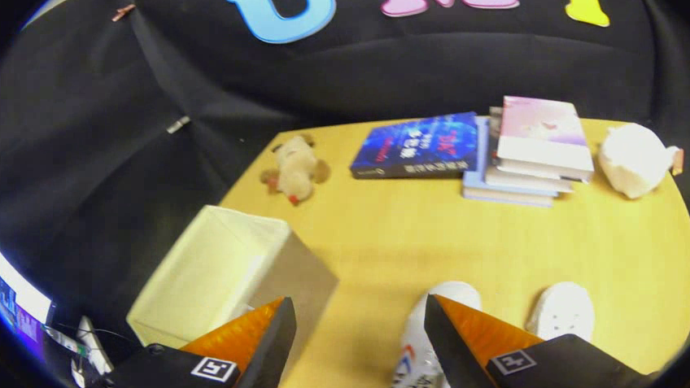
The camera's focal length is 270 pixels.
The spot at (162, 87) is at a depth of 89.7 cm.
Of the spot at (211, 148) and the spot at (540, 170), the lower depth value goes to the spot at (540, 170).
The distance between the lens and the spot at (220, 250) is 43.2 cm.
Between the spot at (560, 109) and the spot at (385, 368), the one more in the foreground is the spot at (385, 368).
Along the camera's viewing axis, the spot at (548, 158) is 32.3 cm out.
